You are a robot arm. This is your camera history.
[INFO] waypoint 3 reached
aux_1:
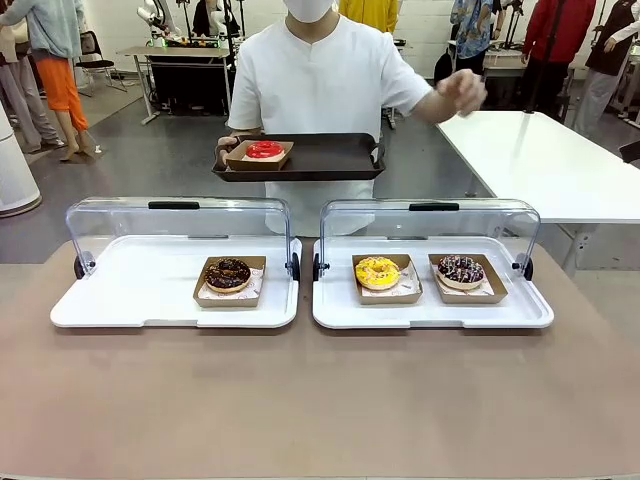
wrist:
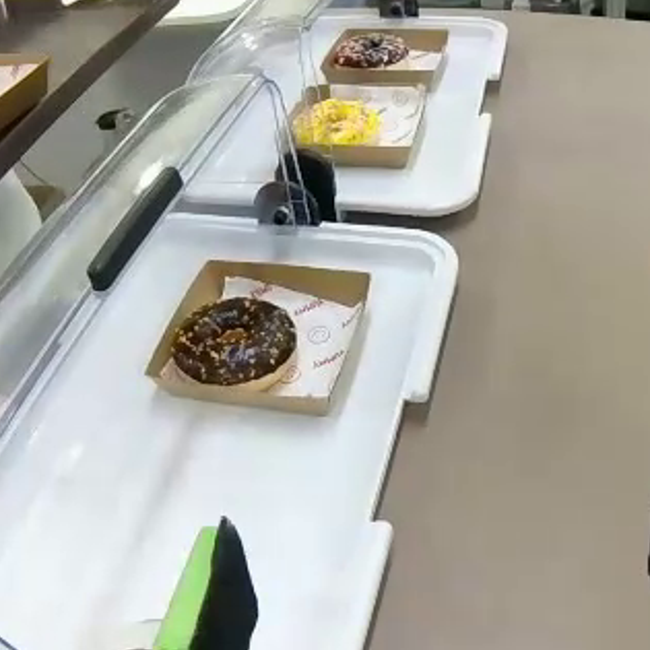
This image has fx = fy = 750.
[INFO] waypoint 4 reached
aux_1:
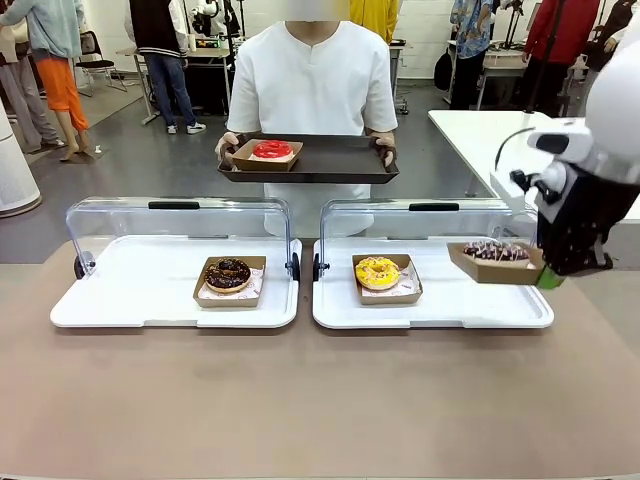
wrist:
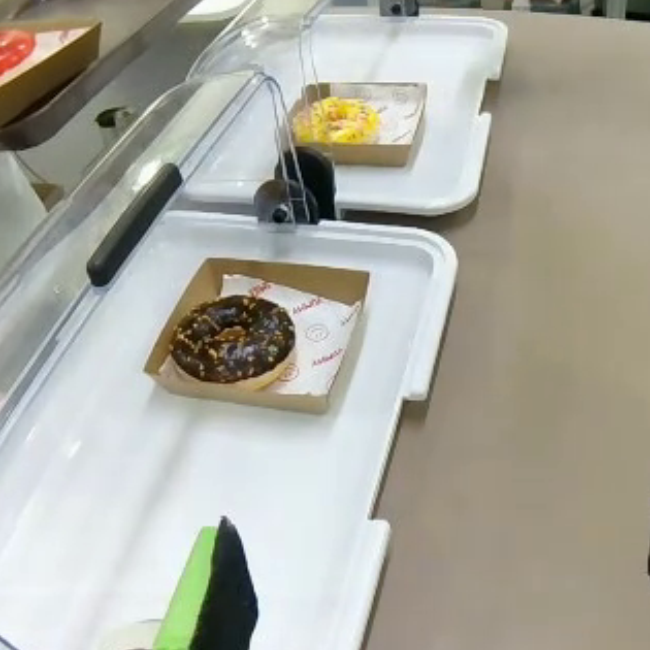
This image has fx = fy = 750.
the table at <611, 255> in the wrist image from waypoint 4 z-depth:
633 millimeters
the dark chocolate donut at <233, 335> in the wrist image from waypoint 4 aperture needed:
93 millimeters
